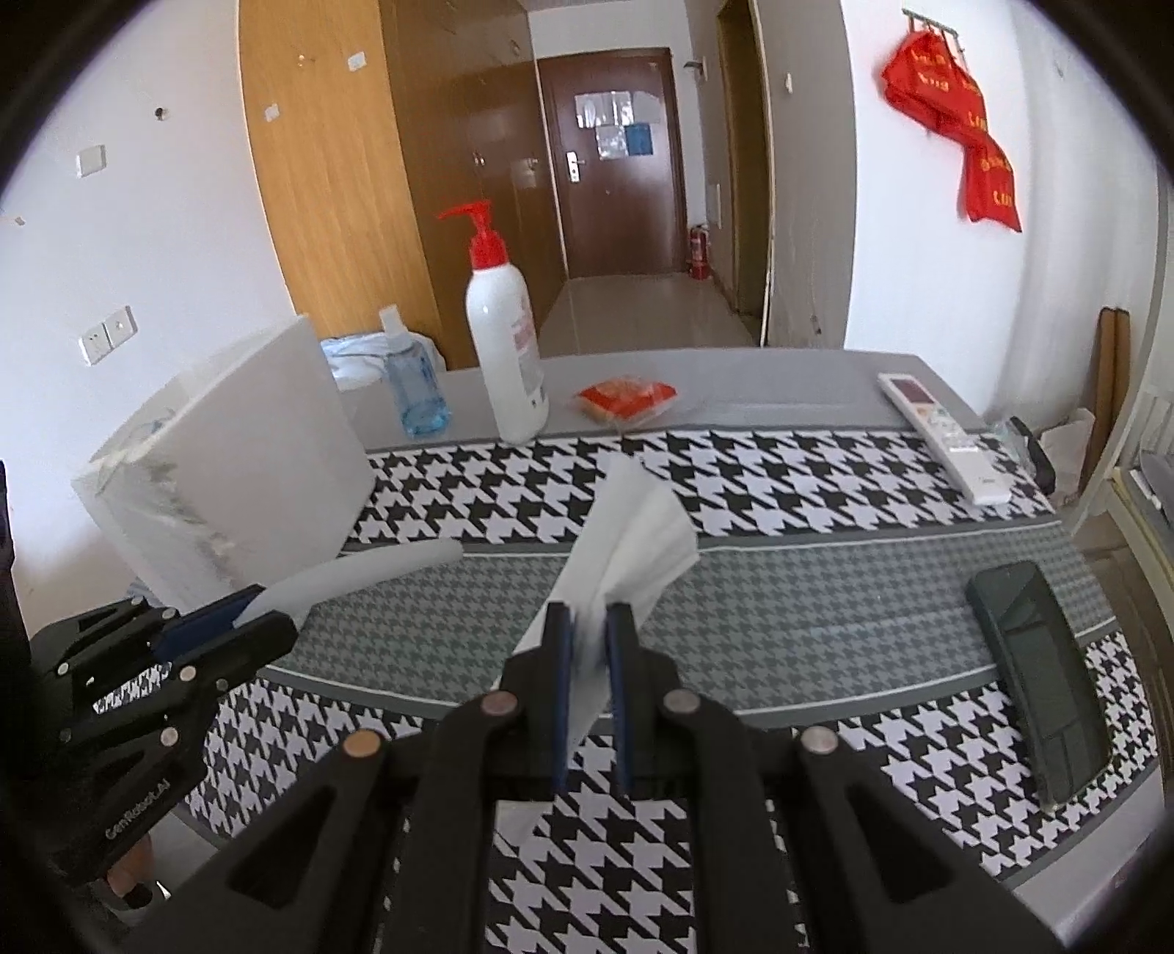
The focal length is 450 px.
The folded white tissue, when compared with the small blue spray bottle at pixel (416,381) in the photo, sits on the right.
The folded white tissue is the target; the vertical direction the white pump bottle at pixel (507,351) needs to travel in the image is down.
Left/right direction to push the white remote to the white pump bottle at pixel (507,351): left.
